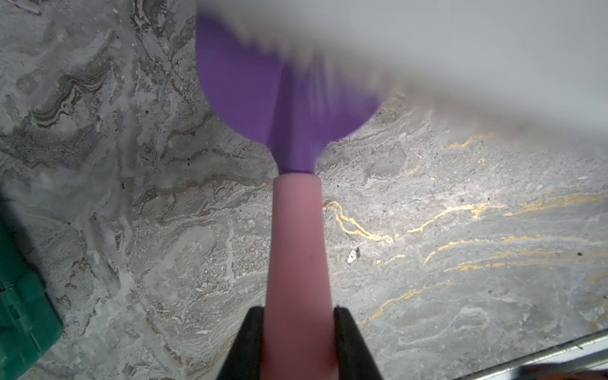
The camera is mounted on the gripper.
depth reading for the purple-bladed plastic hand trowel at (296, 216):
9.0 cm
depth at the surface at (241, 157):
20.6 cm
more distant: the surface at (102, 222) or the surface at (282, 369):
the surface at (102, 222)
